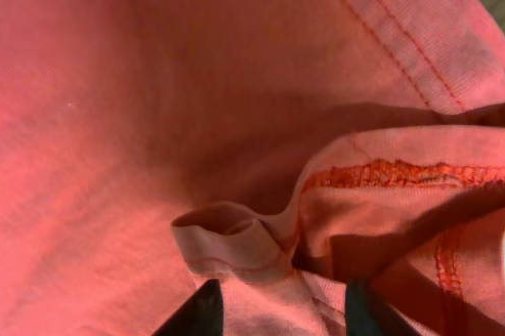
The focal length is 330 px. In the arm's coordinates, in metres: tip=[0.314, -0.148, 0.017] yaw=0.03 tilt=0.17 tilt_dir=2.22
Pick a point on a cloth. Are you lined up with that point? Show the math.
Cloth: at (351, 116)
Spot straight below the gripper: (284, 287)
Offset right in the picture ≈ 0.019 m
Offset up in the picture ≈ 0.051 m
Picture right, in the arm's axes = (cos(yaw), sin(yaw)) = (cos(0.03), sin(0.03)) = (1.000, 0.030)
Picture up, in the arm's axes = (-sin(yaw), cos(yaw)) = (-0.030, 1.000)
Move = offset right × picture right + offset up × picture up = 0.019 × (1.000, 0.030) + 0.051 × (-0.030, 1.000) = (0.017, 0.052) m
Target = tip + move = (0.314, -0.148) + (0.017, 0.052) = (0.331, -0.096) m
Distance to move = √(0.017² + 0.052²) = 0.055 m
Lined up (within 0.02 m)? 0.055 ≥ 0.02, so no
